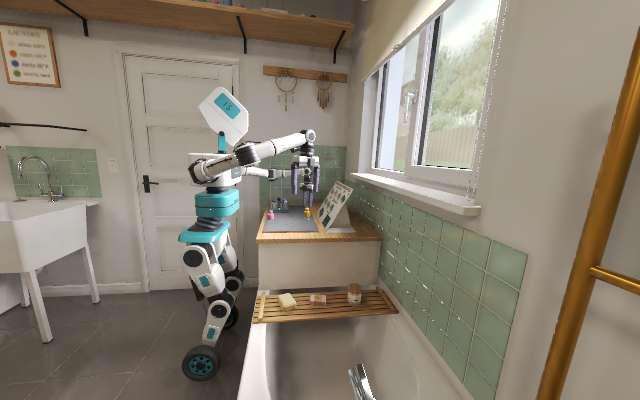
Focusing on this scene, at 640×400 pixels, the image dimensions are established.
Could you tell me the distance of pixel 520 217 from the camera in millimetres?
569

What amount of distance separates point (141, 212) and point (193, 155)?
1302mm

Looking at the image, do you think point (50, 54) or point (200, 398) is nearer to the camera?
point (200, 398)

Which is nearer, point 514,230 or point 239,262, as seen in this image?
point 514,230

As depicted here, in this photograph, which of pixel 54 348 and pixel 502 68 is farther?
pixel 54 348

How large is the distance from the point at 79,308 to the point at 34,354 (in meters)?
0.459

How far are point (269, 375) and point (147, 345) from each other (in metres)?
1.086

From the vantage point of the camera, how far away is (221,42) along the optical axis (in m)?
1.819

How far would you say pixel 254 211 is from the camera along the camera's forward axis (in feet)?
6.972

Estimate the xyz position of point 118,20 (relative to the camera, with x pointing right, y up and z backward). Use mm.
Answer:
(-1464, 1304, -1660)

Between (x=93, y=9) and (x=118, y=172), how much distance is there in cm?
111.9

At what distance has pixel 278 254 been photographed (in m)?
1.256

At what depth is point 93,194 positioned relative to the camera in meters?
1.888

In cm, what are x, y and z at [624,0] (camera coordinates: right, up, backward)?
(53.2, 34.8, -39.9)

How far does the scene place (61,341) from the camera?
60.81 inches

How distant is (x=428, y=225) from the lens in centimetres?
92.1

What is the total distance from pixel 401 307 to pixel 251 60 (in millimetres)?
2075

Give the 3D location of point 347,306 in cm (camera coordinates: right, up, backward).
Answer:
(14.0, -54.3, -116.4)

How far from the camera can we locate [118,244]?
199.9cm

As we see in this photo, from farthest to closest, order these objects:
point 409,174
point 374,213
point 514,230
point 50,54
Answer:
point 50,54
point 374,213
point 409,174
point 514,230

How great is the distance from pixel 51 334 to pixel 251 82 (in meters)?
2.290

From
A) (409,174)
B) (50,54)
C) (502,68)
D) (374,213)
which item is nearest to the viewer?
(502,68)

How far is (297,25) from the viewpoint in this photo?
1623 millimetres
